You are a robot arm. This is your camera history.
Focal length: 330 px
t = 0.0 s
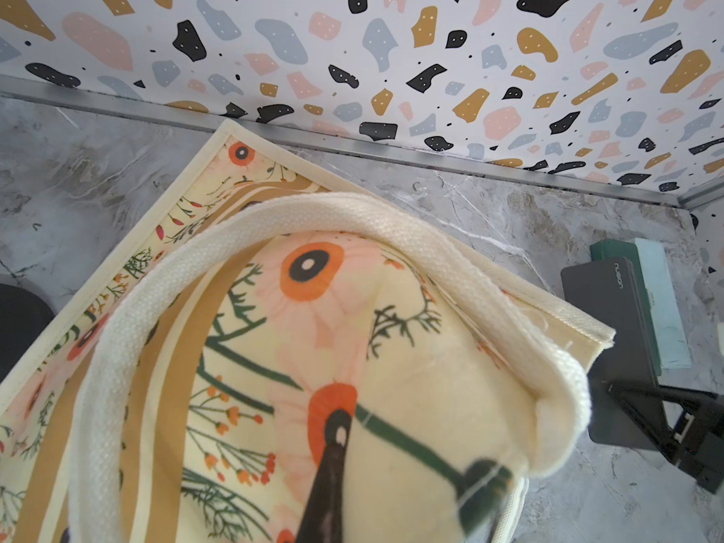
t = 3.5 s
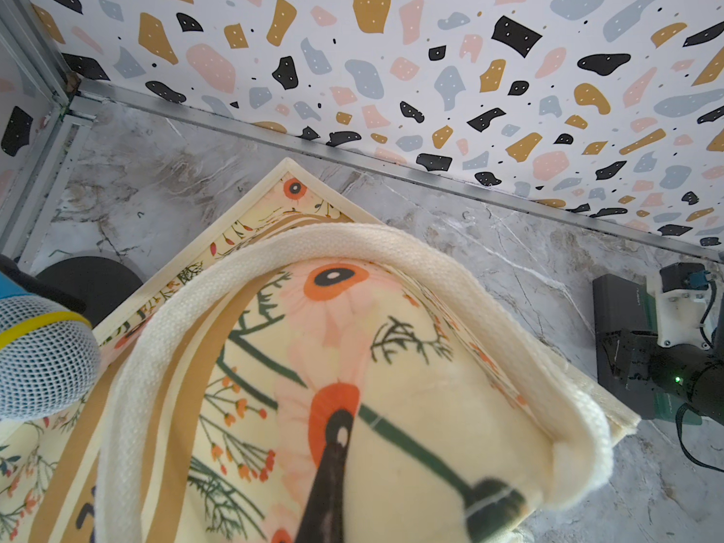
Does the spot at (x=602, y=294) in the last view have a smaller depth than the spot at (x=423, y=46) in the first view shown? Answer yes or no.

No

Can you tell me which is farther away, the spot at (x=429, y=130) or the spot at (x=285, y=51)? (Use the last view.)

The spot at (x=429, y=130)

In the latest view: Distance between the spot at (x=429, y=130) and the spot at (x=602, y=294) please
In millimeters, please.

~363 millimetres

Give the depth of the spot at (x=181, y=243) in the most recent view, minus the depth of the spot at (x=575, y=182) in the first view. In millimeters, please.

-215 millimetres

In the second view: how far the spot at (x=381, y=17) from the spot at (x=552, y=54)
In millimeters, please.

~186 millimetres

